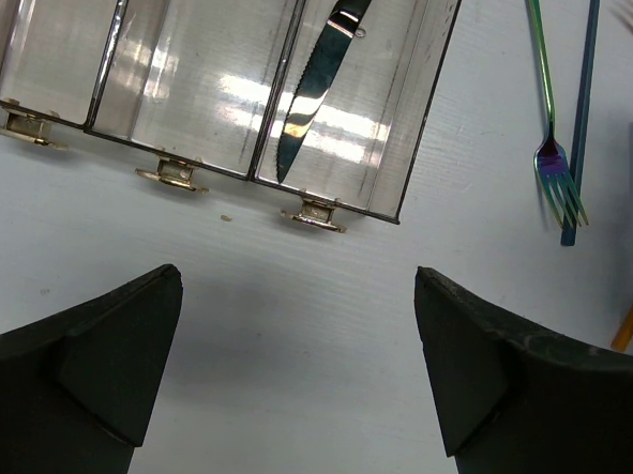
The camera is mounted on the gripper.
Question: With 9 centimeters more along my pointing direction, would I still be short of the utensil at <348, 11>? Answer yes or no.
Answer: yes

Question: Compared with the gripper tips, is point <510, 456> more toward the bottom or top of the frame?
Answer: bottom

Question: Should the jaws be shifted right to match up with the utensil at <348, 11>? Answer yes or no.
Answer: yes

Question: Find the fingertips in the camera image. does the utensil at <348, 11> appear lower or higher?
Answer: higher

